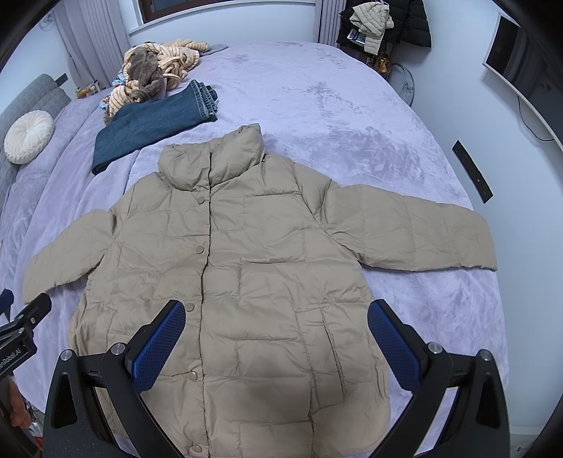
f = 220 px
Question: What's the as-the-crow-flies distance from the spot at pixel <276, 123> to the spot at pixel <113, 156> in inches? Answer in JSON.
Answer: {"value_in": 19.2}

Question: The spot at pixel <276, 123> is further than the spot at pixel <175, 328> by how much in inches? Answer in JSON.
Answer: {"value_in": 16.2}

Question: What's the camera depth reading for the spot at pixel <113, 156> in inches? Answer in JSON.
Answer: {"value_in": 18.6}

